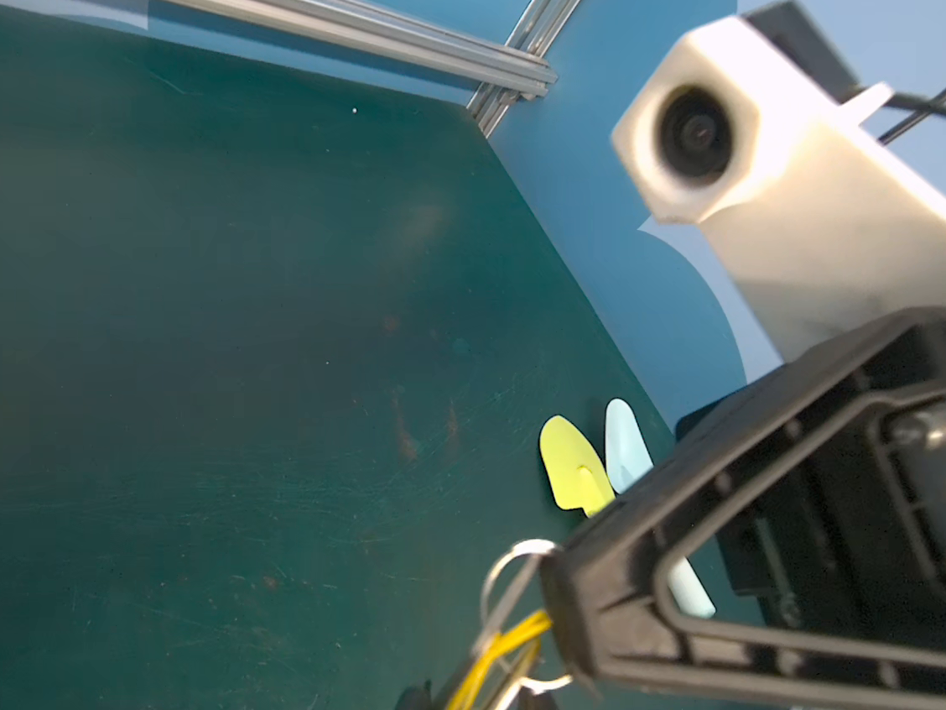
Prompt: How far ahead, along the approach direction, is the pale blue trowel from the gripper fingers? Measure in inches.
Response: roughly 14.6 inches

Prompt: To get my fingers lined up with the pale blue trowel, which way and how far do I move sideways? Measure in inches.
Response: right by 5.4 inches

